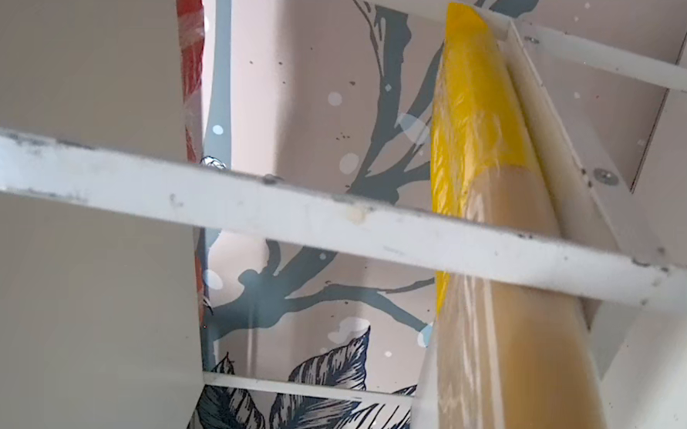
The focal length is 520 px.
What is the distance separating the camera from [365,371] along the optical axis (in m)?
0.56

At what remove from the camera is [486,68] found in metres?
0.20

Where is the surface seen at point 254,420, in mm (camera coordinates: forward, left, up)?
(599, 92, -215)

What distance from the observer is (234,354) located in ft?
1.88

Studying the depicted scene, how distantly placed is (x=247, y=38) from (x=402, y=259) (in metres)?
0.39

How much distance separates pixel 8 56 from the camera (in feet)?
0.61

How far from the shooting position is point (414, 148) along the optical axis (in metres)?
0.47

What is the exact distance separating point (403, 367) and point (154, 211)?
0.48 m

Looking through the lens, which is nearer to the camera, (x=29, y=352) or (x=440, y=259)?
(x=440, y=259)

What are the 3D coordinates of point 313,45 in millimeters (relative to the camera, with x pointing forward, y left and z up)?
(453, 17, 123)

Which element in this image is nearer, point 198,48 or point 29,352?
point 29,352

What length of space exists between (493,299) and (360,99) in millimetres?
372

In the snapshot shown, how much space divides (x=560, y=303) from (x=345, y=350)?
47.1 cm

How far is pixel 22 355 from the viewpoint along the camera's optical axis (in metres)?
0.21

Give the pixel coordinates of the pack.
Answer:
[516, 392]

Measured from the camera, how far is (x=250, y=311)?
0.55 meters

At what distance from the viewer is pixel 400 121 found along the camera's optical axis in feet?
1.52
